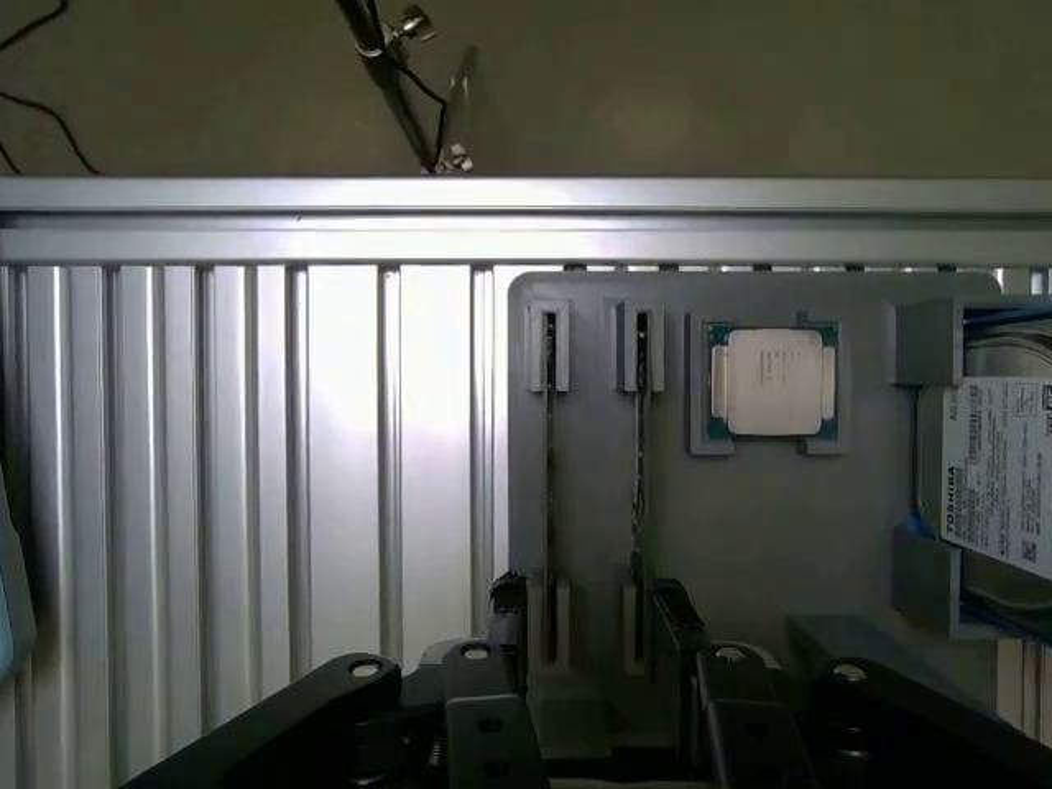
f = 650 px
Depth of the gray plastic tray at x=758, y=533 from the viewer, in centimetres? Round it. I'd estimate 27 cm.
